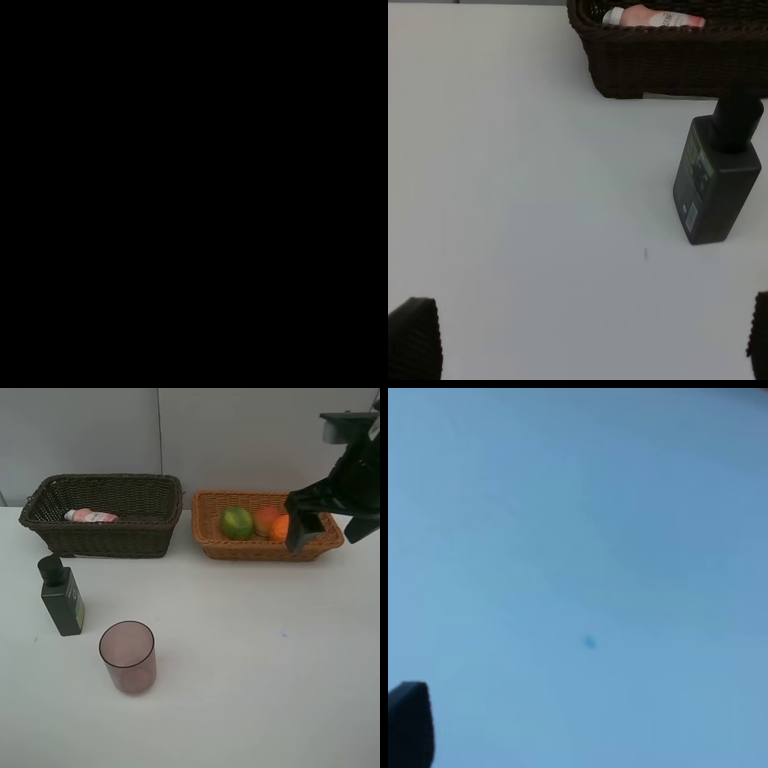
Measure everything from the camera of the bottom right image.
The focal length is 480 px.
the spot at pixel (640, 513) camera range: 0.294m.
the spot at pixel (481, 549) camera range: 0.300m.
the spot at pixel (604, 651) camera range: 0.303m.
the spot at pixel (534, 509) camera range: 0.296m.
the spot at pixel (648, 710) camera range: 0.304m.
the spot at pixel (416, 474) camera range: 0.297m.
